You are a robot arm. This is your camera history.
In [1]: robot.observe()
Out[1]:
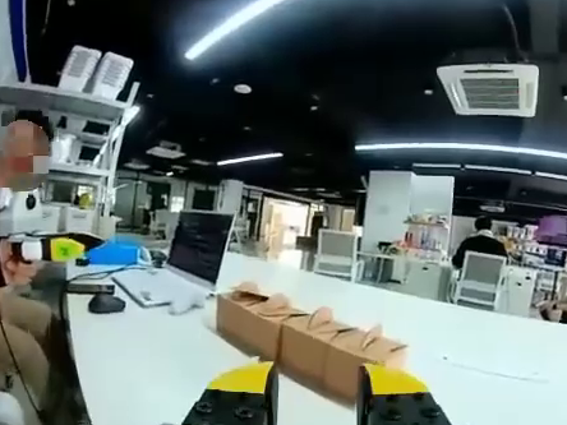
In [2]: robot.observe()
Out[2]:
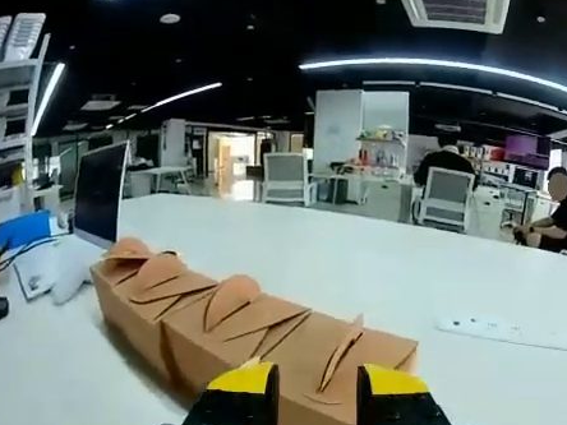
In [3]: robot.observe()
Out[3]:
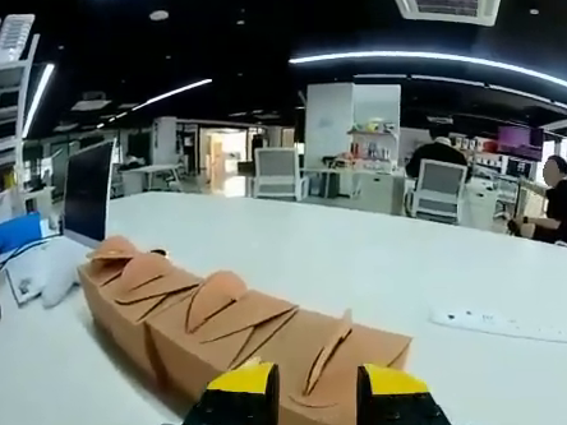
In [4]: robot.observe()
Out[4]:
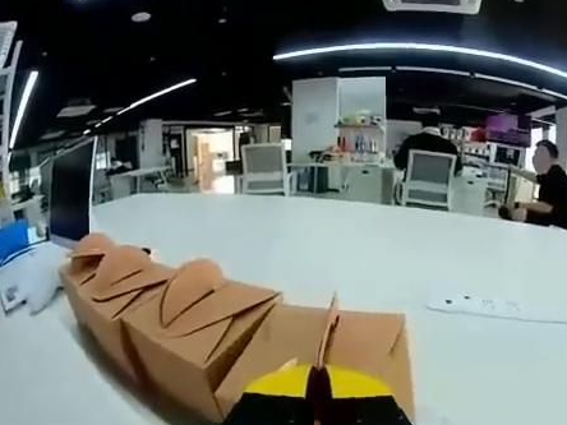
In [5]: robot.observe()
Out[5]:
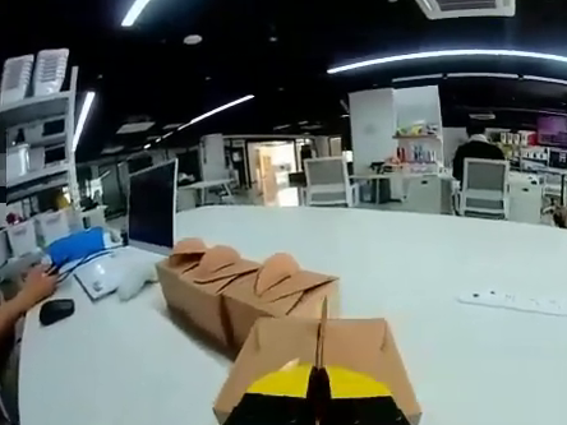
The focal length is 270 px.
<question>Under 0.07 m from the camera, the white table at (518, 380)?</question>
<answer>no</answer>
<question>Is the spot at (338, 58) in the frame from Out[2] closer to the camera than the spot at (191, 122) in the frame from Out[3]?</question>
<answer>yes</answer>
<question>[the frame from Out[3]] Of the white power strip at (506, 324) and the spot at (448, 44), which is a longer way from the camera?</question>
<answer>the spot at (448, 44)</answer>
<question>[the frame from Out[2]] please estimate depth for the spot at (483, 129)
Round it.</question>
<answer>4.2 m</answer>
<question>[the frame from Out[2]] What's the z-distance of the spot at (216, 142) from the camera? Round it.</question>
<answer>5.3 m</answer>
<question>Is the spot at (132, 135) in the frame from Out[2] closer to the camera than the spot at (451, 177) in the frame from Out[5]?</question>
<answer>no</answer>
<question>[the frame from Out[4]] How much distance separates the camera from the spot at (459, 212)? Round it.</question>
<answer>2.4 m</answer>
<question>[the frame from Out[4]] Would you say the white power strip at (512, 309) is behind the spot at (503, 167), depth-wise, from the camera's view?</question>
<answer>no</answer>
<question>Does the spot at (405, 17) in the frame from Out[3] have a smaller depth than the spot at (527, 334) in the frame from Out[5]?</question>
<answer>no</answer>
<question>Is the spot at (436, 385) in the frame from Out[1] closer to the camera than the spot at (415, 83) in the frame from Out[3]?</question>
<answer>yes</answer>
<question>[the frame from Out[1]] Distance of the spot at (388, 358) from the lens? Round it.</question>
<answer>0.3 m</answer>
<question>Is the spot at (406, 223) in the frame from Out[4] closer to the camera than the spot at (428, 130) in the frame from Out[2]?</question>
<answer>yes</answer>
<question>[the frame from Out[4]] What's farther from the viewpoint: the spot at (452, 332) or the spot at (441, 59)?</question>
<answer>the spot at (441, 59)</answer>
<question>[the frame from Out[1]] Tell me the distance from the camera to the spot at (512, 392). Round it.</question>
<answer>0.3 m</answer>
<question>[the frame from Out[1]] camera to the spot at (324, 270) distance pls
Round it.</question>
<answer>2.9 m</answer>
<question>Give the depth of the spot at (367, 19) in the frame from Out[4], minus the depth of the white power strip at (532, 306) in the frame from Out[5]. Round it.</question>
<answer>2.5 m</answer>
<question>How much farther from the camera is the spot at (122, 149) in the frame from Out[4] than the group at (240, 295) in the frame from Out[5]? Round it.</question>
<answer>4.7 m</answer>
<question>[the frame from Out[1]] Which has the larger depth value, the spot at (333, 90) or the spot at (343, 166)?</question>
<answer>the spot at (343, 166)</answer>
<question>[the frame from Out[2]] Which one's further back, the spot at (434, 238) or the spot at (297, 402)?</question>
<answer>the spot at (434, 238)</answer>
